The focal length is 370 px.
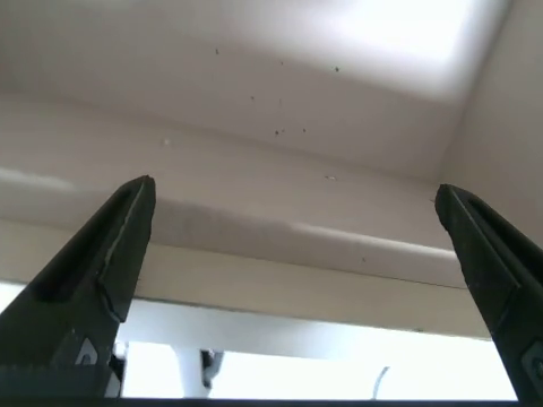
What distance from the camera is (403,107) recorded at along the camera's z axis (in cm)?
27.4

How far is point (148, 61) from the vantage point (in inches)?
9.71

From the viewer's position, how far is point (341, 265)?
0.172 metres

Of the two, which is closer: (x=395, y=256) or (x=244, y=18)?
(x=395, y=256)

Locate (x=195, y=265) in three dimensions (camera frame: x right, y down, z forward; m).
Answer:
(-0.030, 0.025, 0.147)

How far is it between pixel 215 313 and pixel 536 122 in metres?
0.208

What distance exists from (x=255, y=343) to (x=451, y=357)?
0.078 m

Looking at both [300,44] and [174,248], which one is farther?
[300,44]

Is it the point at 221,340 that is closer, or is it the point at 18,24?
the point at 221,340

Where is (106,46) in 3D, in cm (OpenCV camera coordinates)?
(-10.8, -10.2, 24.1)

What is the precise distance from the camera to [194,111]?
0.859ft

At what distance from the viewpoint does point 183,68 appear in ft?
0.821

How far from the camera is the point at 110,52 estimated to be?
0.796 ft

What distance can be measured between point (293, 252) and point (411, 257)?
53 millimetres

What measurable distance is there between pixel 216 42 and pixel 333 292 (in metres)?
0.182

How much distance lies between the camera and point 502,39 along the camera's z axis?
24.8 cm

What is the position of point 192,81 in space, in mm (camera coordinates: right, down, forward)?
(-54, -83, 254)

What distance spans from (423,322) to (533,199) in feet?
0.364

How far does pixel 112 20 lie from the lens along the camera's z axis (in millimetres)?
236

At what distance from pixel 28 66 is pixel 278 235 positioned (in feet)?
0.683

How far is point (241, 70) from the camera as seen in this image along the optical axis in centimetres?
25.4
